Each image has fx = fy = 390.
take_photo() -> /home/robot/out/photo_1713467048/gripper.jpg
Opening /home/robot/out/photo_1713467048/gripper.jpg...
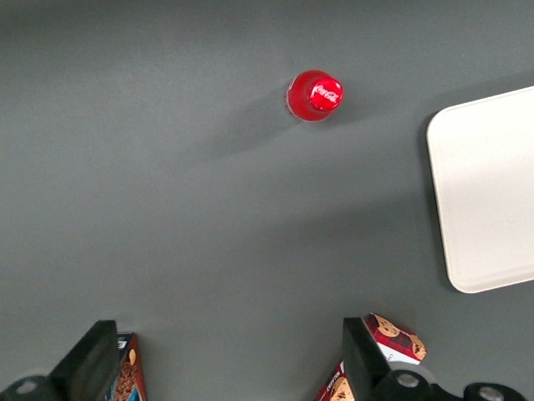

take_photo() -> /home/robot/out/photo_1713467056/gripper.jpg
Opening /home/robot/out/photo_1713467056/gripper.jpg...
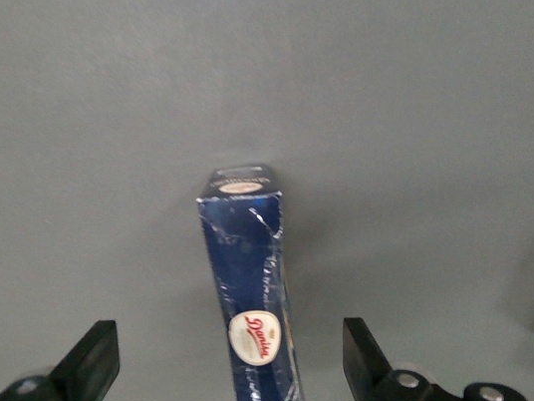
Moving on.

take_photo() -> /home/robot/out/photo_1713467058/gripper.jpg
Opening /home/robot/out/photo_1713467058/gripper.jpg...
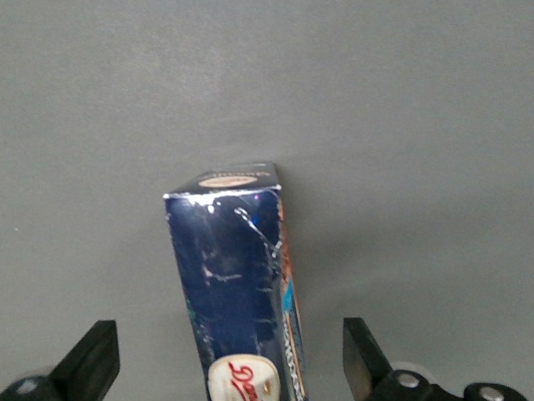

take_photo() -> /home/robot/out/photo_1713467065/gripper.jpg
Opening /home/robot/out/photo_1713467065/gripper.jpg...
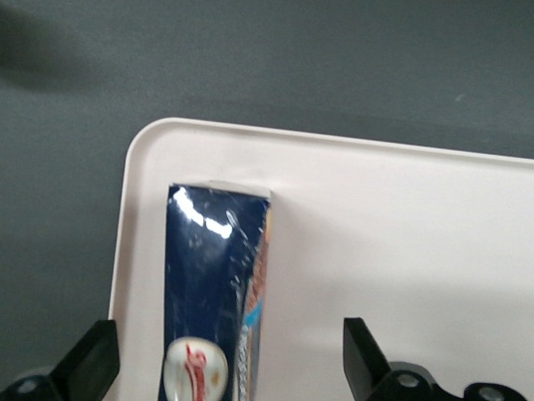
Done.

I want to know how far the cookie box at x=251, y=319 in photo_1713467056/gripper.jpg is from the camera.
approx. 19.6 centimetres
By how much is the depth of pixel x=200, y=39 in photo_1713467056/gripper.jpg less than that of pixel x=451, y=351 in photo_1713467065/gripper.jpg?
4.8 centimetres
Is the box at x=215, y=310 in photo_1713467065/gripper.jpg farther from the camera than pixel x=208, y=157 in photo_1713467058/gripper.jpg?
no
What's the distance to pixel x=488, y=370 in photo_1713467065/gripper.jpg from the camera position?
approx. 32.4 centimetres
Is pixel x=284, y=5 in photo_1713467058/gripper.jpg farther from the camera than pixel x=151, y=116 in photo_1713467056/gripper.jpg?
no
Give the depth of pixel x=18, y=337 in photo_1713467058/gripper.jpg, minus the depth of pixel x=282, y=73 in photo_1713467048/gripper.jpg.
-17.6 centimetres
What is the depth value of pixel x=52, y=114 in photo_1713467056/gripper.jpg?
approx. 28.3 centimetres
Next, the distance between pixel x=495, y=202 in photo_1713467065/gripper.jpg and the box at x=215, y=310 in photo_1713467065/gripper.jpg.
approx. 24.6 centimetres
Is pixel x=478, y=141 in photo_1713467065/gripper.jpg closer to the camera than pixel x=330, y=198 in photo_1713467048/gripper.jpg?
yes
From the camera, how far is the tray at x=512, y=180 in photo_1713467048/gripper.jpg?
approx. 50.3 centimetres
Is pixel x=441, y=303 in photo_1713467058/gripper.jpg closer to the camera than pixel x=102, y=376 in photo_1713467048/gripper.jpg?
no
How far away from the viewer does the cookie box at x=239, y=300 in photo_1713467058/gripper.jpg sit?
approx. 13.8 centimetres
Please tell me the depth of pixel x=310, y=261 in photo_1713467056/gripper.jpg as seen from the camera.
approx. 32.3 centimetres
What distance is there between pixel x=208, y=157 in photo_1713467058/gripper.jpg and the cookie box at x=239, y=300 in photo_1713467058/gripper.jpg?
approx. 13.6 centimetres
